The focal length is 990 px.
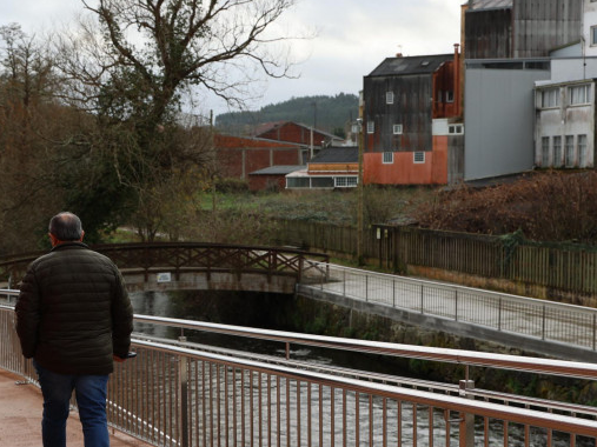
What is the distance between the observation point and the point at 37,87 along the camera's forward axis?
4649cm

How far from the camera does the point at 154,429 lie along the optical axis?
25.5 ft

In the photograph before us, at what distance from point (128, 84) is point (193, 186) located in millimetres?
4301

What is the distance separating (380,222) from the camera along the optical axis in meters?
41.5

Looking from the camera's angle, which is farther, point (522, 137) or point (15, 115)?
point (522, 137)

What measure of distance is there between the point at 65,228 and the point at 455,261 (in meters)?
27.8

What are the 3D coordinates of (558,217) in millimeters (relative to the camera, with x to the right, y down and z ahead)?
(7946, -190, 31391)

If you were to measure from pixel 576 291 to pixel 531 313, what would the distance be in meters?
5.93

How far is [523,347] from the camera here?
21.3m

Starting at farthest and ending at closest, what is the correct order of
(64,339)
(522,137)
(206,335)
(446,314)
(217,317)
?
(522,137), (217,317), (206,335), (446,314), (64,339)

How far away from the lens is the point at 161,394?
7.67 meters

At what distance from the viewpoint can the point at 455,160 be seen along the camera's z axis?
5527 centimetres

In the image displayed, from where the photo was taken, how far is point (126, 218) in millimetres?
35678

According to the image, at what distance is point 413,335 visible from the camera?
25.7m

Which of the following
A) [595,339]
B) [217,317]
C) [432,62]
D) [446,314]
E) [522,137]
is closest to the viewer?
[595,339]

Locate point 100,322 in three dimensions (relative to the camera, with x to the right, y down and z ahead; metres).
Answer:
(-1.24, 0.62, 6.15)

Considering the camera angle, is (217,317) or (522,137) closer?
(217,317)

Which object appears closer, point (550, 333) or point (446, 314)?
point (550, 333)

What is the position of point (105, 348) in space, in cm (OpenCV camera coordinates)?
(-122, 79, 618)

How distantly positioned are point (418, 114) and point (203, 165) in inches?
1049

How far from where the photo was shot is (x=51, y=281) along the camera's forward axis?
603 cm

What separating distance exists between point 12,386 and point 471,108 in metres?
41.7

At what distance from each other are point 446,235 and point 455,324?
33.3ft
